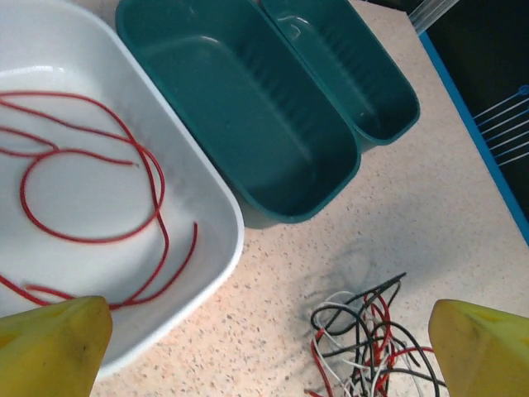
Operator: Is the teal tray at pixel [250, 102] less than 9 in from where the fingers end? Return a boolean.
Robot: false
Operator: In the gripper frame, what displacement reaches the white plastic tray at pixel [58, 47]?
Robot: left by 6.8 in, then up by 2.5 in, then forward by 8.4 in
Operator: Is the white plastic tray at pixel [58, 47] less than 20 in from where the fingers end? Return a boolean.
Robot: true
